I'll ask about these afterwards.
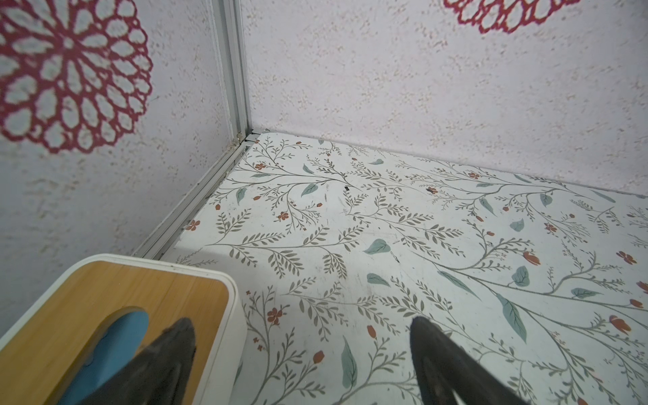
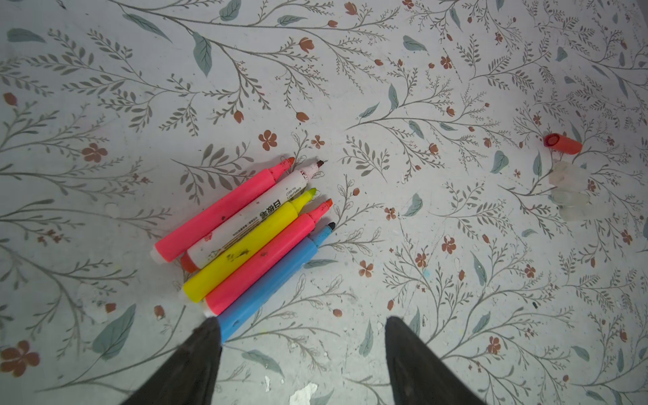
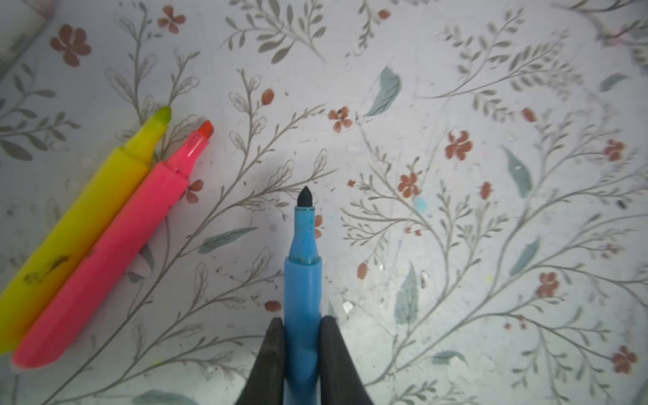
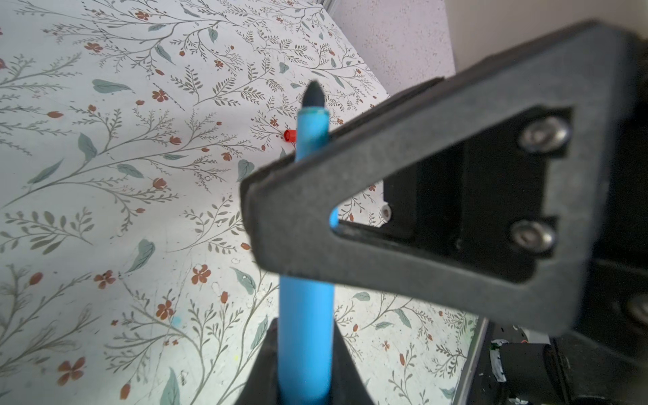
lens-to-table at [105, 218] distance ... 19.4 cm
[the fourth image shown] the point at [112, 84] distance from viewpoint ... 24.7 cm
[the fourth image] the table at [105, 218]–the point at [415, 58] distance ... 65.2 cm
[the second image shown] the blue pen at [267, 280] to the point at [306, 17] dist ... 24.2 cm
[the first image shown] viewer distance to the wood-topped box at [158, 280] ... 15.7 cm
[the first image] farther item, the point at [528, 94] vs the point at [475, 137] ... the point at [475, 137]
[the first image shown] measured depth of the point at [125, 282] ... 15.5 cm
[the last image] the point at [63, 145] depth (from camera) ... 20.2 cm
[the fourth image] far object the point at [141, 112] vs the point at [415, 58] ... the point at [415, 58]
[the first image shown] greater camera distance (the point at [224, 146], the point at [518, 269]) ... the point at [224, 146]
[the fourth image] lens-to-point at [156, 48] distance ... 29.4 cm
